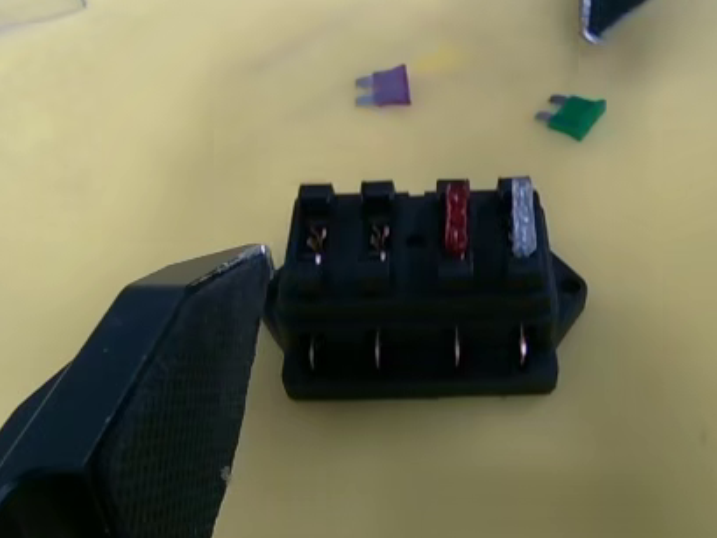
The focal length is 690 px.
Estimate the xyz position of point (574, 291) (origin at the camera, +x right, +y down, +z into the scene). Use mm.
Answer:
(51, 6, 162)

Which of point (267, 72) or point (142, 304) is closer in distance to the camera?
point (142, 304)

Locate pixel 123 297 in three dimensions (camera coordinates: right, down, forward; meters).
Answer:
(-0.025, 0.003, 0.079)

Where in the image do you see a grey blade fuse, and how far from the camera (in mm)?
(521, 218), 146 mm

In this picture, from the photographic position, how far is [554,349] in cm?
15.1

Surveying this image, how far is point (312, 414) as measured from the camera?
0.167 metres

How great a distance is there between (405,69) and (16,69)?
141 mm

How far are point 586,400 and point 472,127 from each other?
9.8 cm

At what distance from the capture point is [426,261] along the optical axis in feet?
0.486

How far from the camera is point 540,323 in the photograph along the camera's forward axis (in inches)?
5.66

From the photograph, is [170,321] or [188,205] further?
[188,205]

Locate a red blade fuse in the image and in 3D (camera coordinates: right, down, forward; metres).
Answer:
[454,221], at (0.021, -0.010, 0.147)

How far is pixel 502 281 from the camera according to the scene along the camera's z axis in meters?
0.142

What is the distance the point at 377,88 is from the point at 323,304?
0.360 ft

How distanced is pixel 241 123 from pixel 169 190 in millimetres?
34

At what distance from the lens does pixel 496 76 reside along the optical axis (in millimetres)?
229

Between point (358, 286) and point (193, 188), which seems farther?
point (193, 188)

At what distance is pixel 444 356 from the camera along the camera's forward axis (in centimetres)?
15.3

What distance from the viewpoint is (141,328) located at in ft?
0.238
